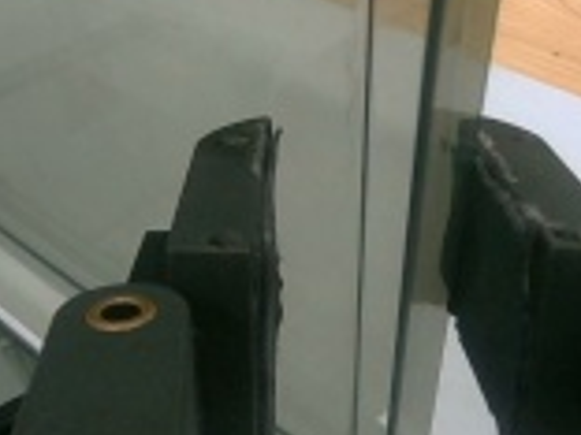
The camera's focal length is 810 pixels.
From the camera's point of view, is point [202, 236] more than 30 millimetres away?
Yes.
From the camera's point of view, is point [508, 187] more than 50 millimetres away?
Yes.
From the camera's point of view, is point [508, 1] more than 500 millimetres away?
No.
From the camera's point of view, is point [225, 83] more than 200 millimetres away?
No.
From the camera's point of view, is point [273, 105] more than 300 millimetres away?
No.
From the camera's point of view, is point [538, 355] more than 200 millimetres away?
No.
